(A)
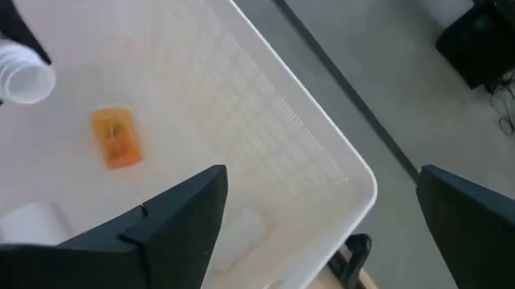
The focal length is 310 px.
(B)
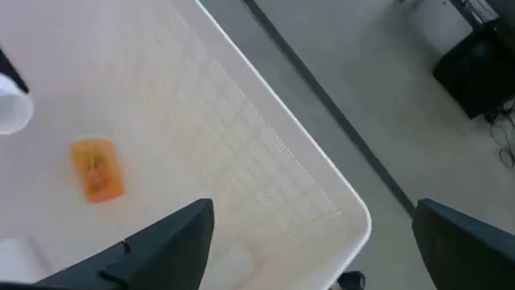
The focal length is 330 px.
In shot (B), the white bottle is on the left.
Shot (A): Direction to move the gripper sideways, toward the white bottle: left.
